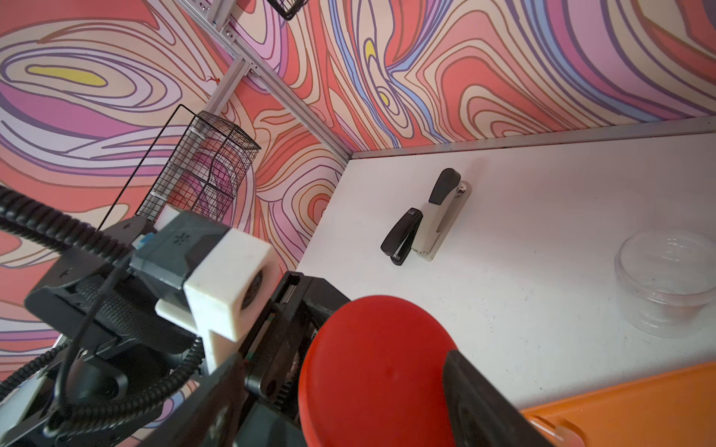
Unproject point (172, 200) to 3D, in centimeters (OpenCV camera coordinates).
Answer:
(-39.1, -4.8, 56.6)

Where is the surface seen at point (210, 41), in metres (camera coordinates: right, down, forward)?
(-0.321, -0.403, 0.594)

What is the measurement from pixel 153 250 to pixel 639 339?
1.356 feet

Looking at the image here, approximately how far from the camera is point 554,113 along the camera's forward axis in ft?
1.300

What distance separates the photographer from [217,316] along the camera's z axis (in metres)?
0.094

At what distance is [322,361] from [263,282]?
0.042 m

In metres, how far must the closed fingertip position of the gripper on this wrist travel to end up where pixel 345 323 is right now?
0.014

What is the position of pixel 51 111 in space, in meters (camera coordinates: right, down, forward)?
(-0.540, -0.191, 0.459)

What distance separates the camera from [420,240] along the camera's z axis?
43.9 cm

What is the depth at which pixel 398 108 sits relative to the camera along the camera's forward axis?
21.94 inches

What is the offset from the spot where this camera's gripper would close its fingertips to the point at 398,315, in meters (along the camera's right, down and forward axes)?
(0.022, -0.014, 0.010)

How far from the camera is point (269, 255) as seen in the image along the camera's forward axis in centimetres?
10.9

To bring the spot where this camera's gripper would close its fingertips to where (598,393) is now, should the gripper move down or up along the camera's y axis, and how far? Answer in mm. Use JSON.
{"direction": "down", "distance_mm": 107}

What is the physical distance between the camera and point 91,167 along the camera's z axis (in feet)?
1.629

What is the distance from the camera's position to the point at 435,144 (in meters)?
0.590

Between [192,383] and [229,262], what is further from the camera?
[192,383]

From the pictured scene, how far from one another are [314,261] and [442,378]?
2.007 ft

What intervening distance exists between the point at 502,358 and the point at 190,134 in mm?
694

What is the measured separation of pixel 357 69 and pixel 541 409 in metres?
0.579

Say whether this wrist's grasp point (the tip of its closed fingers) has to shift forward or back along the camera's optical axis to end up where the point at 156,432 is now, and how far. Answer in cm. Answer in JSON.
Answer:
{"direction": "back", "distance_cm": 3.4}

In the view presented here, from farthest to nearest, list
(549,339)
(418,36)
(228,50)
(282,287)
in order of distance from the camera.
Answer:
(228,50)
(418,36)
(549,339)
(282,287)

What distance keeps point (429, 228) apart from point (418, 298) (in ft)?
0.376

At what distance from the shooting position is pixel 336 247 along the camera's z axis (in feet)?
2.137

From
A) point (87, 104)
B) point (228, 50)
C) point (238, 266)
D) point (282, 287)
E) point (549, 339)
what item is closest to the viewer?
point (238, 266)

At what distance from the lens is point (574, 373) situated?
27.1cm

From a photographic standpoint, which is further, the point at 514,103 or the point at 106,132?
the point at 106,132

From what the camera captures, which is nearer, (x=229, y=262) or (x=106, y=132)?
(x=229, y=262)
